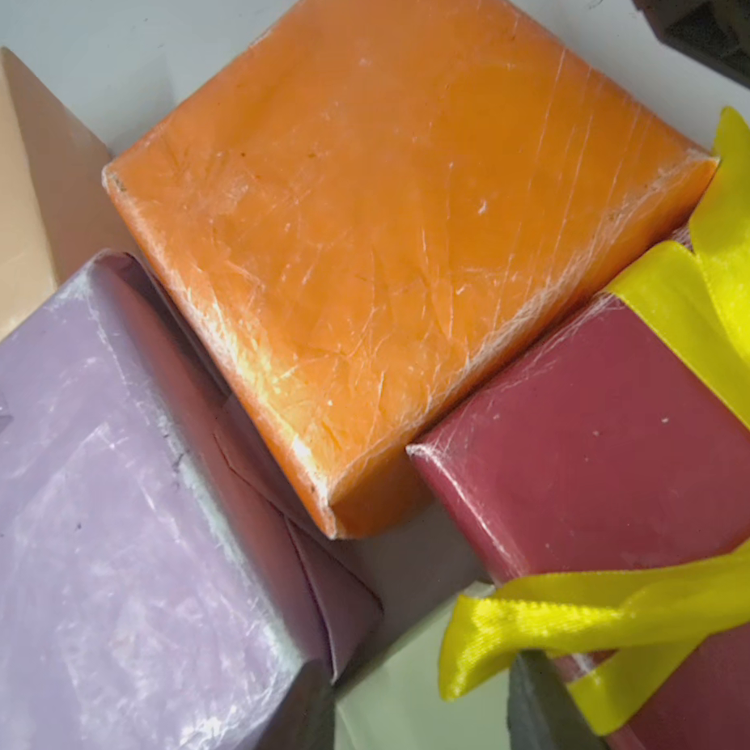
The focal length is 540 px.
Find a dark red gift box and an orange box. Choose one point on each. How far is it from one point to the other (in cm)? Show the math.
Dark red gift box: at (592, 464), depth ≈ 12.8 cm
Orange box: at (408, 181), depth ≈ 15.3 cm
Offset across the image ≈ 8.1 cm
Depth offset = 15.3 − 12.8 = 2.5 cm
Total distance = √(offset across the image² + depth offset²) = √(8.1² + 2.5²) = 8.5 cm
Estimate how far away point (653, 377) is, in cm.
13.0
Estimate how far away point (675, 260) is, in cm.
13.6
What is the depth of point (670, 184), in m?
0.138
